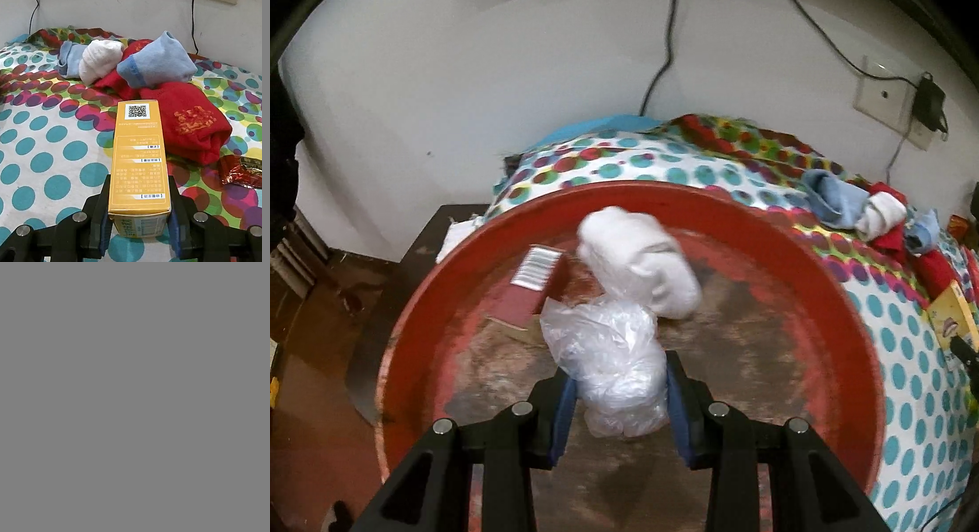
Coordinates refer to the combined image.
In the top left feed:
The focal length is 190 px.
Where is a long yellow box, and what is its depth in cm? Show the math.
Location: (139, 157)
Edge pixels: (111, 170), (166, 167)
Span in pixels = sqrt((166 - 111)**2 + (170 - 167)**2) = 55 px
Actual span ~ 2.9 cm
Depth = focal length * actual span / span in pixels = 190 * 2.9 / 55 = 10.0 cm
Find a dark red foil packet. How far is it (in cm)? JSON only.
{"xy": [252, 173], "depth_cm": 13.4}
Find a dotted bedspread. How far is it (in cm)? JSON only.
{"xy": [23, 170], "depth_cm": 15.6}
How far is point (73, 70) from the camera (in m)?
0.26
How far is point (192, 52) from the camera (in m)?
0.31
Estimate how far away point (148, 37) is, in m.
0.32
